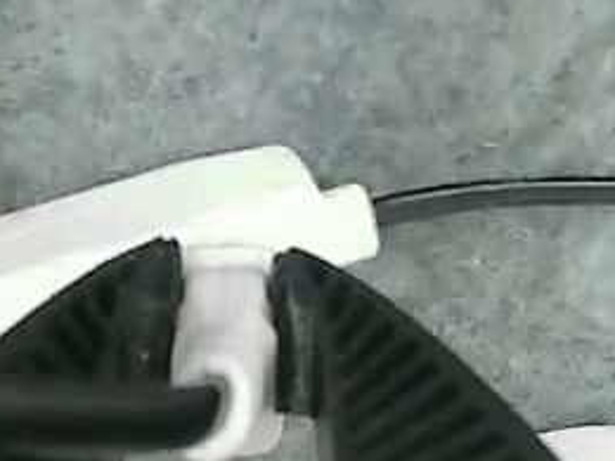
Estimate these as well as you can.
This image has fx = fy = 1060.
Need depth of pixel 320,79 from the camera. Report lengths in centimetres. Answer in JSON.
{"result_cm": 15.4}

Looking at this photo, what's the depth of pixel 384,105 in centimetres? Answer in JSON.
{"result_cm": 15.7}

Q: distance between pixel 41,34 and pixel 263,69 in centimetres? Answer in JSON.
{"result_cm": 3.1}

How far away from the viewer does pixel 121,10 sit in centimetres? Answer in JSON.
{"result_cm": 14.4}

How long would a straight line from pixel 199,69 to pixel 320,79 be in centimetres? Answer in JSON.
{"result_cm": 1.8}

